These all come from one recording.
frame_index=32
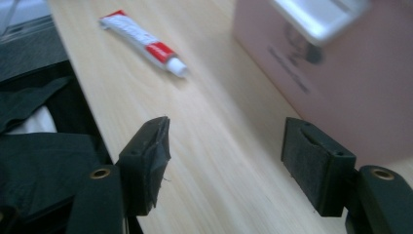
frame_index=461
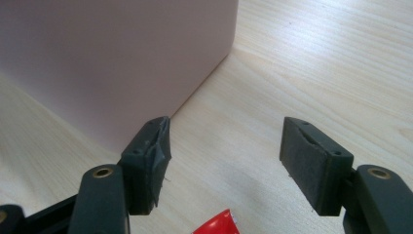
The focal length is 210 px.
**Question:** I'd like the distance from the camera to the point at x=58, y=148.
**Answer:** 16.0 cm

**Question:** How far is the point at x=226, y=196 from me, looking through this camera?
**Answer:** 14.0 cm

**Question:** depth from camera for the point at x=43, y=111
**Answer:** 17.7 cm

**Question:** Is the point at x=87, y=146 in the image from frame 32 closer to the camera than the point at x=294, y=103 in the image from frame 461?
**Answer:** no

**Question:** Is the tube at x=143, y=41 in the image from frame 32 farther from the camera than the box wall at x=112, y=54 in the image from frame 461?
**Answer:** yes

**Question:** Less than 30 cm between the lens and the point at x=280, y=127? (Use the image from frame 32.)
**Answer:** yes

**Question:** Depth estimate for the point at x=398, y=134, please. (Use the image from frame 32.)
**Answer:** 13.4 cm

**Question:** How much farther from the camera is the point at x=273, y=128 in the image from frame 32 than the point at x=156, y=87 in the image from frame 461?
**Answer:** 8.3 cm

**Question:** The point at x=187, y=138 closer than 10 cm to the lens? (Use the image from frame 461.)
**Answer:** no

